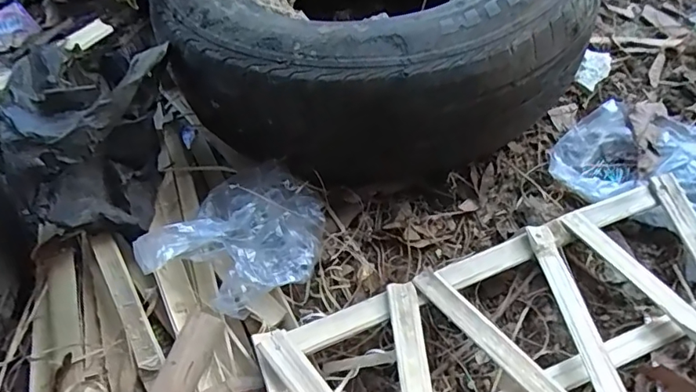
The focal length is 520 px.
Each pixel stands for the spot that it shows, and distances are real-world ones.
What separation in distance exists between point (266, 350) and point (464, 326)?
0.19 meters

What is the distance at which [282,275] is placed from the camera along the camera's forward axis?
1.814ft

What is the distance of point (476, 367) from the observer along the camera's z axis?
53.4 cm

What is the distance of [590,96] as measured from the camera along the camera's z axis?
0.73 metres

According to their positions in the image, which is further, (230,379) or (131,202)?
(131,202)

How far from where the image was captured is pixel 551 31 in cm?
55.1

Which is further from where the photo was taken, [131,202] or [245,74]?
[131,202]

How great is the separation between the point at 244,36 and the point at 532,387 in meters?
0.45

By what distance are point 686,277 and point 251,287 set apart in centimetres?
47.8

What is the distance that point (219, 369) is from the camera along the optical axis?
532 mm

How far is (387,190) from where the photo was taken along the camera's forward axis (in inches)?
25.29

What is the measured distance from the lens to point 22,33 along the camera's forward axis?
0.99 m

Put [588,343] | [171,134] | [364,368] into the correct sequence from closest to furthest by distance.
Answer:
[588,343], [364,368], [171,134]

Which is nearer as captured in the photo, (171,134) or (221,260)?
(221,260)

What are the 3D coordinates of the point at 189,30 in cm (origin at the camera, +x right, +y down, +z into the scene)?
(-18.1, -18.8, 59.2)

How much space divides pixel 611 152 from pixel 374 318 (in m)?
0.40

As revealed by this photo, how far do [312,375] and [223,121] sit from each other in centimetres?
30.7

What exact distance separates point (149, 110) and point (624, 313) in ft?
1.88

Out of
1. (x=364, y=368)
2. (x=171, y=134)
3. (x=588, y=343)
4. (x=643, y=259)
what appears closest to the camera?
(x=588, y=343)

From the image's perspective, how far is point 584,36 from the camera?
59.6 cm

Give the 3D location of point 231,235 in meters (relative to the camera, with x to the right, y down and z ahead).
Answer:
(-0.122, 0.041, 0.543)

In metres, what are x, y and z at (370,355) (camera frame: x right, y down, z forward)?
(0.022, 0.159, 0.518)

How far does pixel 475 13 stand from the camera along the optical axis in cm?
53.9
